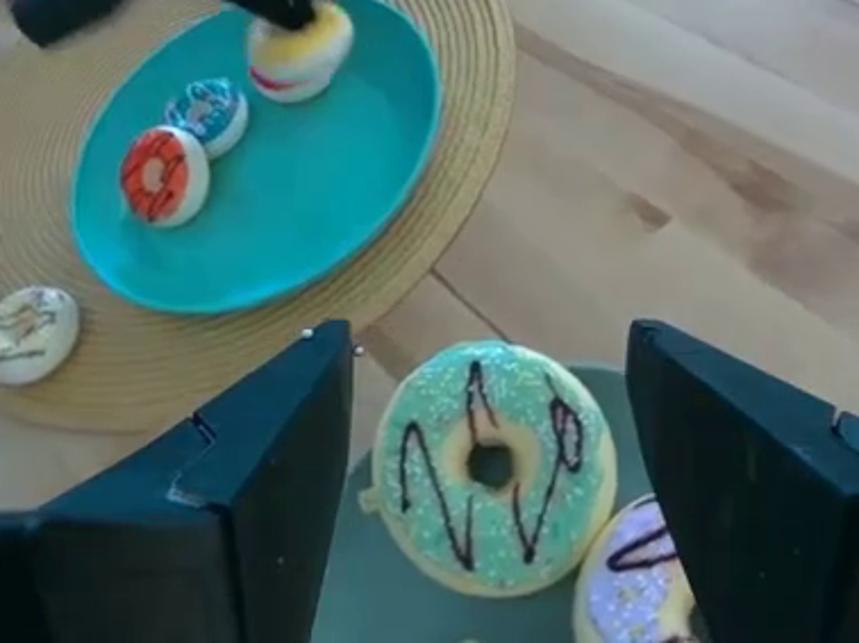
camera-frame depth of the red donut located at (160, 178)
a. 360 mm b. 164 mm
a. 360 mm

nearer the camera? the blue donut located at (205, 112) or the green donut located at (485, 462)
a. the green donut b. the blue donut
a. the green donut

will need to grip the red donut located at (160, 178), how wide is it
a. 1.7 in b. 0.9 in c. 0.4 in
a. 1.7 in

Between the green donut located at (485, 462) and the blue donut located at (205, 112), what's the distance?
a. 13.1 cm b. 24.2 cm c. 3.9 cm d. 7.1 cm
b. 24.2 cm

